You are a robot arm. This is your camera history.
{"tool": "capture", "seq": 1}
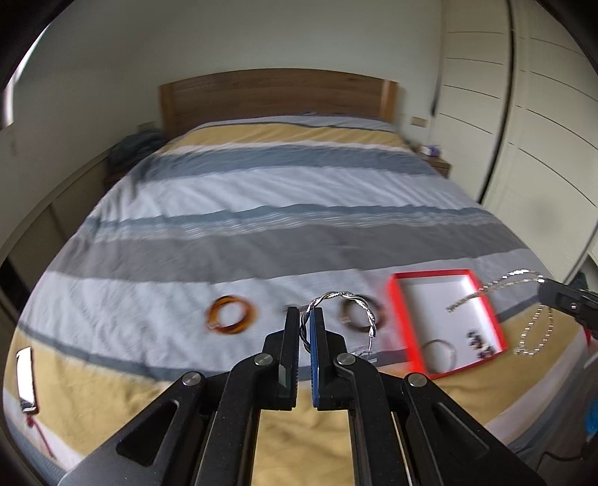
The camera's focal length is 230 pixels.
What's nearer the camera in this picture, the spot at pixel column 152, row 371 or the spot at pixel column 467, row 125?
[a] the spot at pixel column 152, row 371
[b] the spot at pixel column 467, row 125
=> a
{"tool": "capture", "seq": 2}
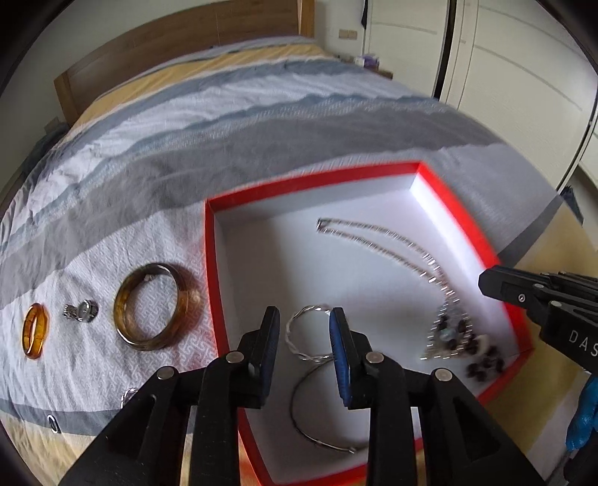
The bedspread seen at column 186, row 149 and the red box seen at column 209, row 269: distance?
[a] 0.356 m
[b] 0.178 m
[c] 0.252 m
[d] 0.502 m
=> c
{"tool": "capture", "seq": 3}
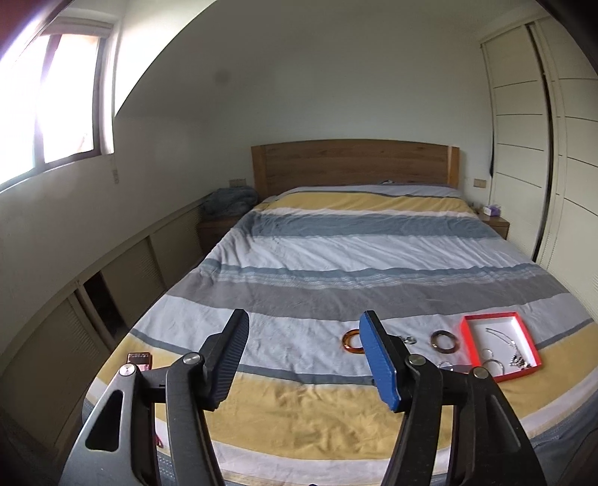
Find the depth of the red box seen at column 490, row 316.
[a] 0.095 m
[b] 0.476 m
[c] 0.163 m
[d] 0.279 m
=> b
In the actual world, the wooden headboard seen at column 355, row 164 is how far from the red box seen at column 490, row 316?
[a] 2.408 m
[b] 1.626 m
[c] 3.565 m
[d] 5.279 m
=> b
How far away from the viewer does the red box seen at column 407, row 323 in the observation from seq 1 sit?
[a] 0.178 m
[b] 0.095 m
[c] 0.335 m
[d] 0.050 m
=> c
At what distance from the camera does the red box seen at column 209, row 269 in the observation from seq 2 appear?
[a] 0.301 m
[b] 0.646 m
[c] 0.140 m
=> c
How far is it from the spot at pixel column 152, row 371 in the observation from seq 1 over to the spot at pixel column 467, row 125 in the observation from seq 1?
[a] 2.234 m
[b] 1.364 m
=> a
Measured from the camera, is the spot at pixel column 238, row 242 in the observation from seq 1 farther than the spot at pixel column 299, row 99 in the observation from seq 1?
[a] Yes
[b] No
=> b
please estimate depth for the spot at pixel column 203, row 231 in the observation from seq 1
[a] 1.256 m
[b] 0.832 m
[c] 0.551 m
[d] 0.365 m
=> c
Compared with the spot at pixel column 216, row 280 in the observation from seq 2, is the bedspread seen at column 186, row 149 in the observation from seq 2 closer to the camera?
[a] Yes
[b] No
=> b
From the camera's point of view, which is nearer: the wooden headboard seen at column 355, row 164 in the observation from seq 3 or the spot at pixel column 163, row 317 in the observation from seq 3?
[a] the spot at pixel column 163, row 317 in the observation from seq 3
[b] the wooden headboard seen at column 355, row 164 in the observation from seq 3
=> a
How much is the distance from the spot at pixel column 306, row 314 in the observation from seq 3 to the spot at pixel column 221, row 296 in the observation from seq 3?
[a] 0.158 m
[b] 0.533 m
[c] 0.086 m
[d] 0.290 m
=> d
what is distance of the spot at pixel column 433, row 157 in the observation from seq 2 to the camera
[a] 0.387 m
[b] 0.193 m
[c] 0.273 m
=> c
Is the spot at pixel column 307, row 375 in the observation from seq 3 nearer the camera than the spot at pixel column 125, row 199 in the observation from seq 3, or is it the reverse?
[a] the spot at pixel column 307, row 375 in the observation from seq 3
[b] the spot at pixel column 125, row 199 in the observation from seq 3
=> a
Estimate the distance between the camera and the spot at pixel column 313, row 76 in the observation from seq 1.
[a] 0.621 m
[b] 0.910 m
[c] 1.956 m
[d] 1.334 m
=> d
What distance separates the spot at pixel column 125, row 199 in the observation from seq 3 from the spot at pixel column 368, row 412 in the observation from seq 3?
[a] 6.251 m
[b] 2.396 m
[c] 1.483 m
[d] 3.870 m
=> c
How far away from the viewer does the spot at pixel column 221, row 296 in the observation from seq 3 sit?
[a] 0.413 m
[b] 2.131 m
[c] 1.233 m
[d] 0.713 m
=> d
